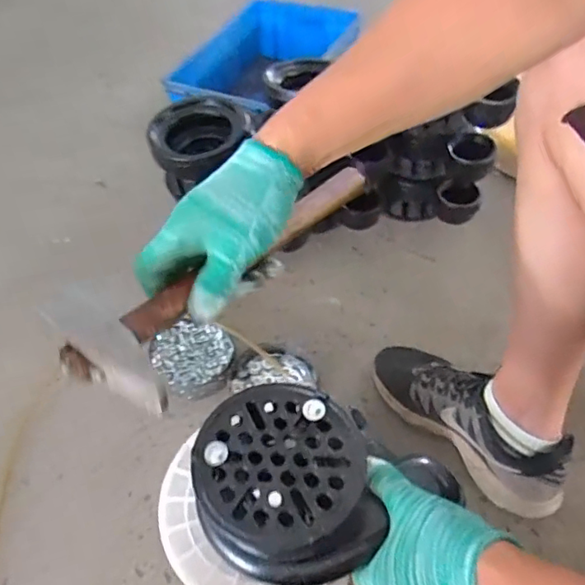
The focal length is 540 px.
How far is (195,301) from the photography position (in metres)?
0.39

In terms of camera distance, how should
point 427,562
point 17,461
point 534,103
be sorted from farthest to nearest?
1. point 17,461
2. point 534,103
3. point 427,562

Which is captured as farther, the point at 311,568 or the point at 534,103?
the point at 534,103

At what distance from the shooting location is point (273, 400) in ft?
1.49

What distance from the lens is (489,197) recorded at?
0.88 meters

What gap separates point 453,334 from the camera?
0.86 meters

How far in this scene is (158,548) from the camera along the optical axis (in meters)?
0.67

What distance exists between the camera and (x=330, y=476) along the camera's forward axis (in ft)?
1.35

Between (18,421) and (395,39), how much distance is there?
70.9cm

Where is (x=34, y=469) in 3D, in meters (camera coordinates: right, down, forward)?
(-0.365, 0.250, 0.728)

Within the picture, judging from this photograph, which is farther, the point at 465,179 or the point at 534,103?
the point at 465,179

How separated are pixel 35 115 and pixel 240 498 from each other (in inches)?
50.49

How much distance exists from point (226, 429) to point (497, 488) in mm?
404

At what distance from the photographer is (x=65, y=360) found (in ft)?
1.12

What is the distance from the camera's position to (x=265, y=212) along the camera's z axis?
1.273 feet

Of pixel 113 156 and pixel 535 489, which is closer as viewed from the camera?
pixel 535 489

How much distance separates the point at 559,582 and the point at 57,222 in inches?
38.34

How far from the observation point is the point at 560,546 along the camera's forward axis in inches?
25.76

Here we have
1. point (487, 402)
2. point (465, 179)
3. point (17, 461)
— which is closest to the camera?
point (487, 402)

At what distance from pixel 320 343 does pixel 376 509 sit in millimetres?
422

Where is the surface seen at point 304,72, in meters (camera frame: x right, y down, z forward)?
(0.017, -0.353, 0.895)

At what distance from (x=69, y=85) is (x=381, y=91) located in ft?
4.30

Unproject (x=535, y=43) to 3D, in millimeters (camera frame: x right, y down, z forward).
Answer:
(165, -169, 390)
